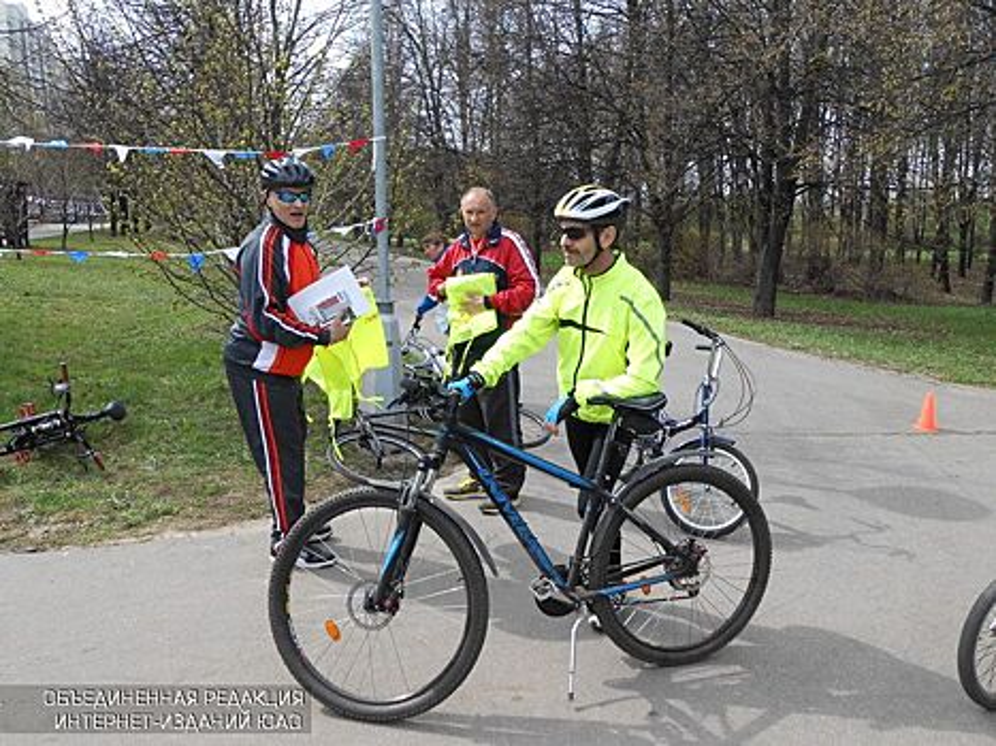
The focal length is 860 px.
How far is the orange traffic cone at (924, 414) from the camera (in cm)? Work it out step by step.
Edge pixels: (928, 391), (928, 433)
Real span ~ 36.6 cm
Span in pixels = 433 - 391 = 42 px
Depth = focal length * real span / span in pixels = 860 * 36.6 / 42 = 749.4 cm
